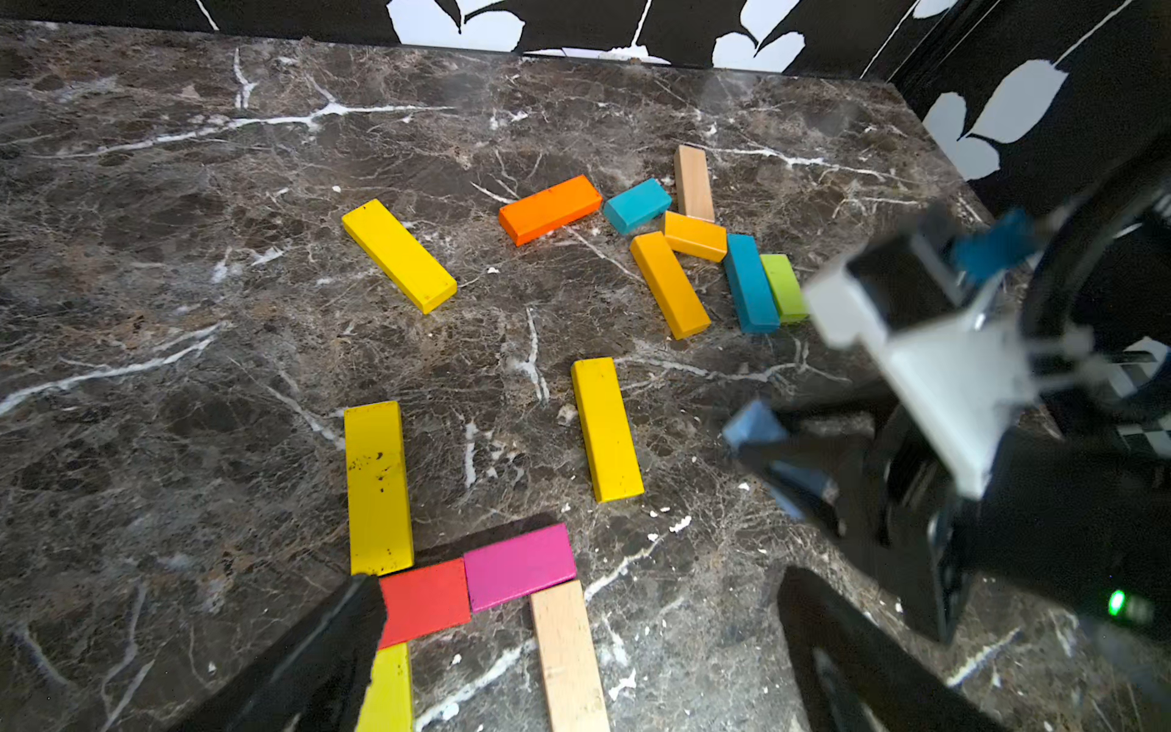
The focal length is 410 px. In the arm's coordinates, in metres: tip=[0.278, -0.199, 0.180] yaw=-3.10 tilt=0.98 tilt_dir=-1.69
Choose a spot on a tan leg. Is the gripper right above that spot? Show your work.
Tan leg: at (567, 653)
Where the gripper would land: (511, 588)
Error right in the picture ≈ 0.032 m
Error up in the picture ≈ -0.029 m
Picture right, in the arm's axes = (cos(yaw), sin(yaw)) = (cos(-3.10), sin(-3.10)) = (-0.999, -0.042)
Picture up, in the arm's axes = (-sin(yaw), cos(yaw)) = (0.042, -0.999)
Move = error right × picture right + error up × picture up = 0.032 × (-0.999, -0.042) + (-0.029) × (0.042, -0.999) = (-0.033, 0.028) m
Target = tip + move = (0.278, -0.199) + (-0.033, 0.028) = (0.245, -0.171) m
Length of the move = √((-0.033)² + 0.028²) = 0.043 m
Lined up (within 0.02 m)? 0.043 ≥ 0.02, so no
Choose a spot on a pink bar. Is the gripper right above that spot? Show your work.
Pink bar: at (519, 564)
Where the gripper would land: (511, 588)
Error right in the picture ≈ 0.003 m
Error up in the picture ≈ 0.011 m
Picture right, in the arm's axes = (cos(yaw), sin(yaw)) = (cos(-3.10), sin(-3.10)) = (-0.999, -0.042)
Picture up, in the arm's axes = (-sin(yaw), cos(yaw)) = (0.042, -0.999)
Move = error right × picture right + error up × picture up = 0.003 × (-0.999, -0.042) + 0.011 × (0.042, -0.999) = (-0.003, -0.011) m
Target = tip + move = (0.278, -0.199) + (-0.003, -0.011) = (0.275, -0.210) m
Length of the move = √((-0.003)² + (-0.011)²) = 0.011 m
Lined up (within 0.02 m)? 0.011 < 0.02, so yes
